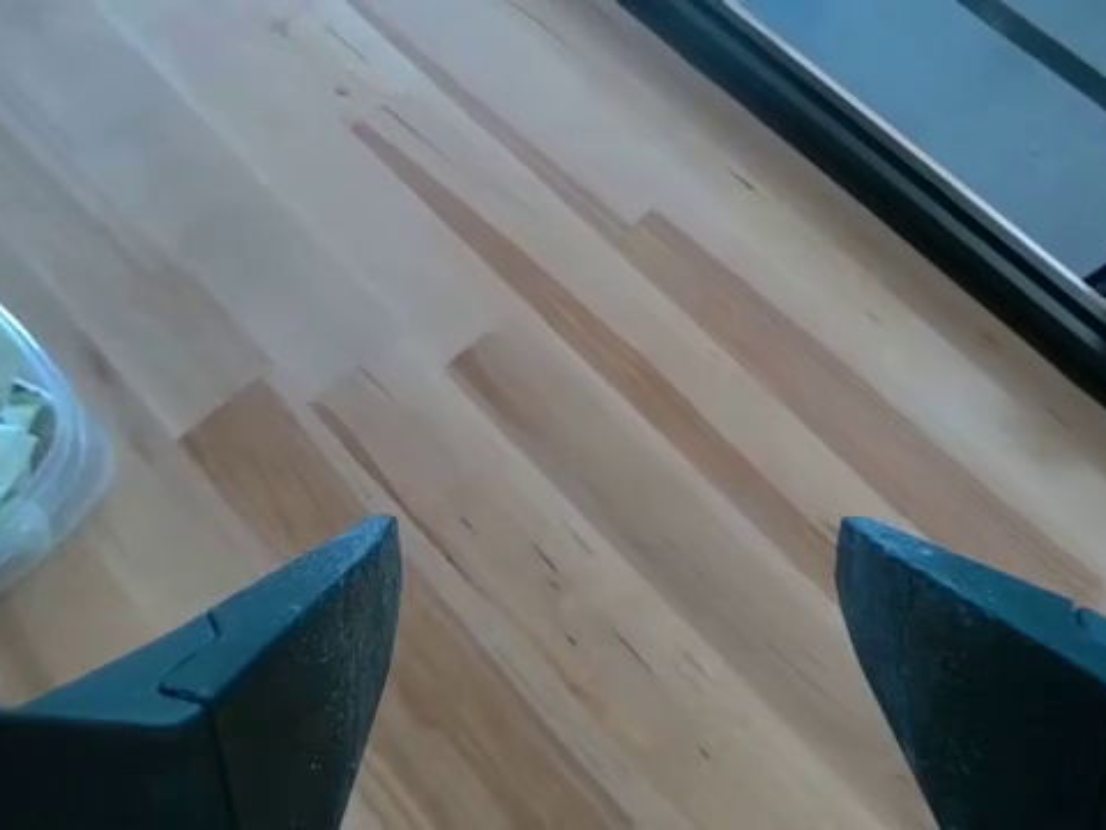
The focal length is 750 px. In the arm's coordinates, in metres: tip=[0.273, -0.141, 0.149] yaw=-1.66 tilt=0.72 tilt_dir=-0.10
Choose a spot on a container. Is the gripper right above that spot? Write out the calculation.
Container: pixel (88, 469)
Going straight down, the gripper lands at: (587, 635)
Offset right in the image ≈ -0.181 m
Offset up in the image ≈ 0.056 m
Image right, in the arm's axes = (cos(yaw), sin(yaw)) = (cos(-1.66), sin(-1.66)) = (-0.089, -0.996)
Image up, in the arm's axes = (-sin(yaw), cos(yaw)) = (0.996, -0.089)
Move = offset right × image right + offset up × image up = -0.181 × (-0.089, -0.996) + 0.056 × (0.996, -0.089) = (0.072, 0.175) m
Goal = tip + move = (0.273, -0.141) + (0.072, 0.175) = (0.345, 0.034) m
Length of the move = √(0.072² + 0.175²) = 0.189 m
Lined up (within 0.02 m)? 0.189 ≥ 0.02, so no
